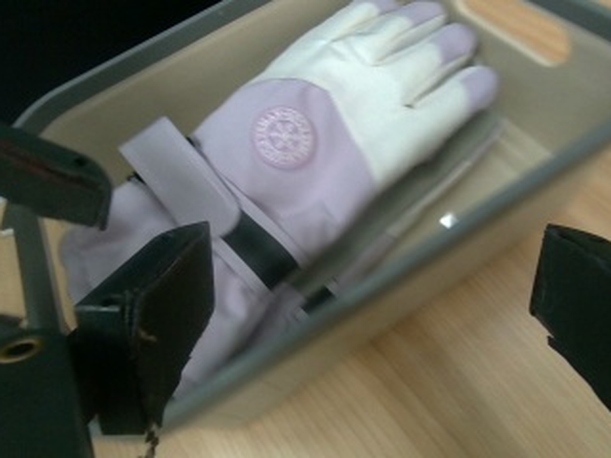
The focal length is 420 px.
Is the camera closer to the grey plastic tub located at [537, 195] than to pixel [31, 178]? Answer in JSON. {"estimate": false}
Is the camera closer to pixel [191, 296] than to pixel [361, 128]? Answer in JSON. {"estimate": true}
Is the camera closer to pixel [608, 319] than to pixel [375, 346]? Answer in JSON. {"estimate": true}
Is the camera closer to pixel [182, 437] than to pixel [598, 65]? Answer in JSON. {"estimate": false}
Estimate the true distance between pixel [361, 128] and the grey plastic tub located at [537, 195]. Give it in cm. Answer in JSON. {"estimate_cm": 8.4}
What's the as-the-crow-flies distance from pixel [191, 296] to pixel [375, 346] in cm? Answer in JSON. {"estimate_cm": 14.6}
